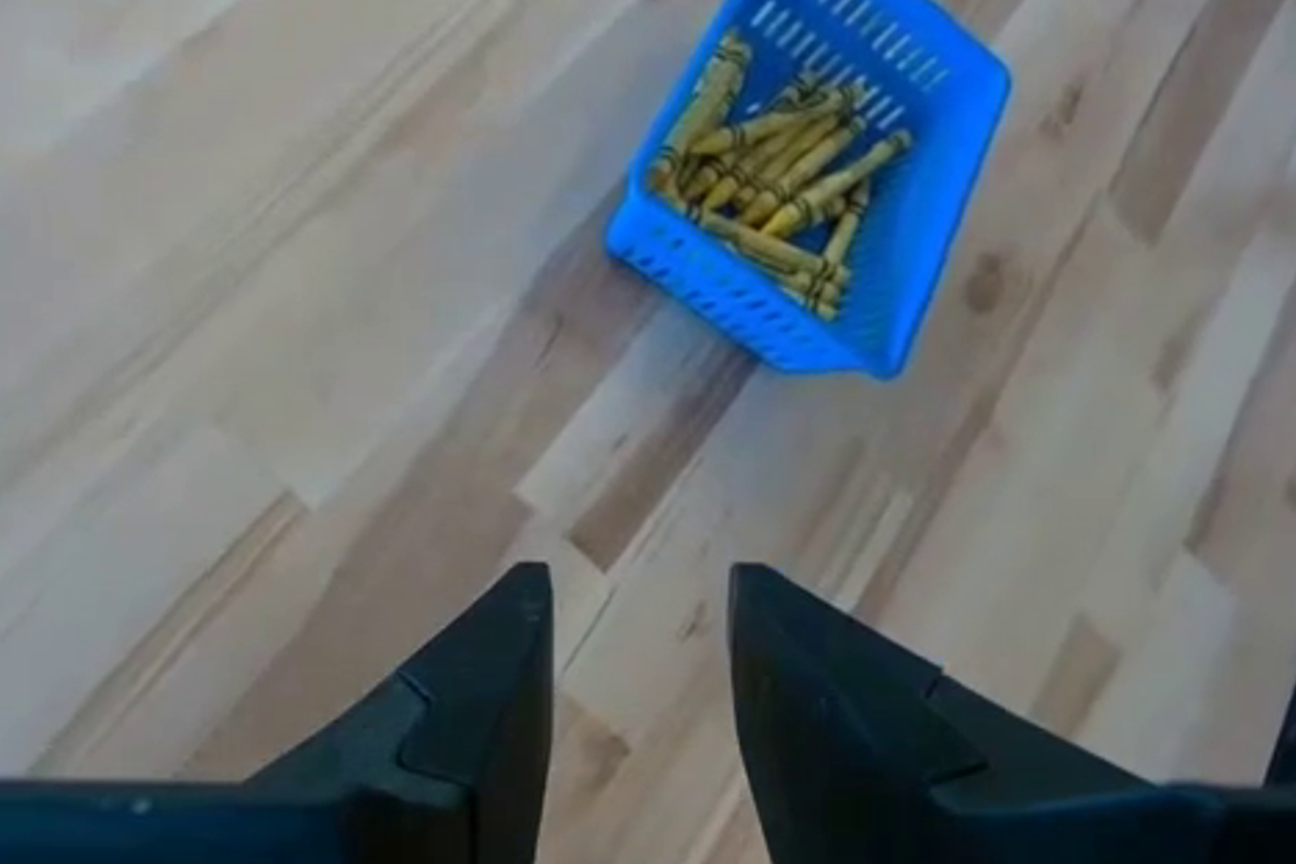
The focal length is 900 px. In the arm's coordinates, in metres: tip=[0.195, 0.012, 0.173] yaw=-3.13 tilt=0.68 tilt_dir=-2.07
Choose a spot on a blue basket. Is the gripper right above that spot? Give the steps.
Blue basket: at (829, 15)
Going straight down, the gripper lands at: (382, 648)
Offset right in the image: about 0.159 m
Offset up in the image: about 0.246 m
Image right, in the arm's axes = (cos(yaw), sin(yaw)) = (cos(-3.13), sin(-3.13)) = (-1.000, -0.012)
Image up, in the arm's axes = (-sin(yaw), cos(yaw)) = (0.012, -1.000)
Move = offset right * image right + offset up * image up = 0.159 * (-1.000, -0.012) + 0.246 * (0.012, -1.000) = (-0.156, -0.248) m
Goal = tip + move = (0.195, 0.012) + (-0.156, -0.248) = (0.039, -0.236) m
Distance to move = sqrt((-0.156)^2 + (-0.248)^2) = 0.293 m
Lined up (within 0.02 m)? 0.293 >= 0.02, so no
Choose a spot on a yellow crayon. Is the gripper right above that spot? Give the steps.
Yellow crayon: at (812, 200)
Going straight down, the gripper lands at: (382, 648)
Offset right in the image: about 0.157 m
Offset up in the image: about 0.172 m
Image right, in the arm's axes = (cos(yaw), sin(yaw)) = (cos(-3.13), sin(-3.13)) = (-1.000, -0.012)
Image up, in the arm's axes = (-sin(yaw), cos(yaw)) = (0.012, -1.000)
Move = offset right * image right + offset up * image up = 0.157 * (-1.000, -0.012) + 0.172 * (0.012, -1.000) = (-0.155, -0.174) m
Goal = tip + move = (0.195, 0.012) + (-0.155, -0.174) = (0.040, -0.162) m
Distance to move = sqrt((-0.155)^2 + (-0.174)^2) = 0.233 m
Lined up (within 0.02 m)? 0.233 >= 0.02, so no
